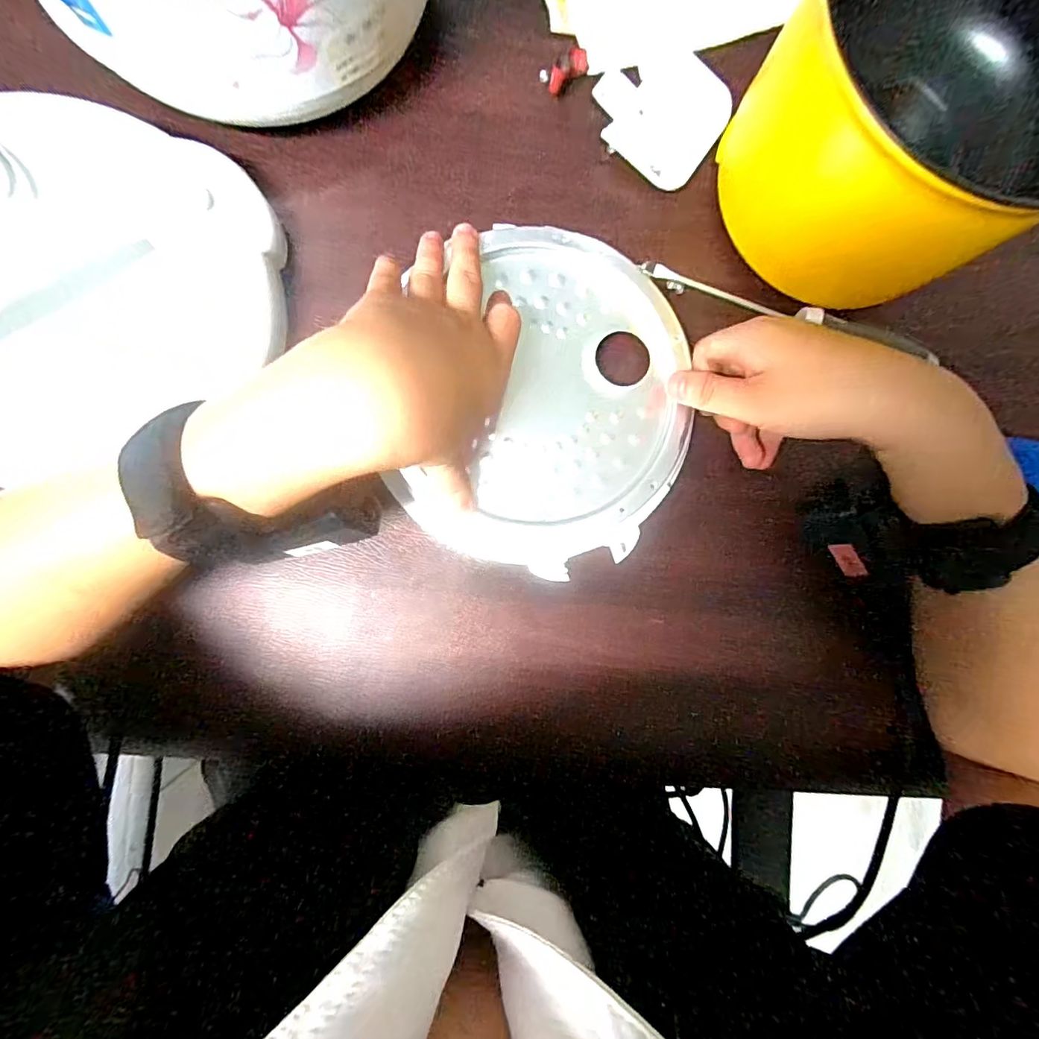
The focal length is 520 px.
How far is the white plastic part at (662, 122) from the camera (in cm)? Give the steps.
Opposite edges: (602, 74), (706, 156)
True span ≈ 8.3 cm
Span in the image = √((706 - 602)² + (156 - 74)²) = 132 px
Depth = focal length × true span / span in the image = 520 × 8.3 / 132 = 32.7 cm
